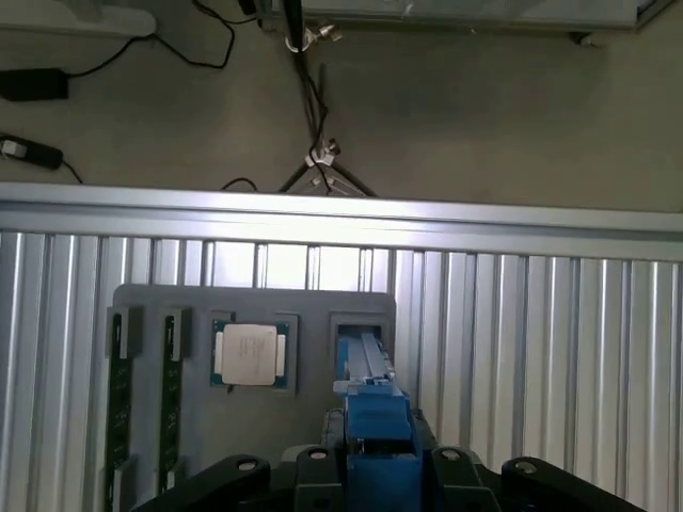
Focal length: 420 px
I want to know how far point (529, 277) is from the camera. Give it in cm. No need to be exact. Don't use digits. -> Thirty-two centimetres.
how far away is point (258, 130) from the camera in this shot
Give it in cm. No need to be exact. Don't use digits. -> One hundred fourteen centimetres.
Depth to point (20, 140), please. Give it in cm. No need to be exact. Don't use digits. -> One hundred eleven centimetres.
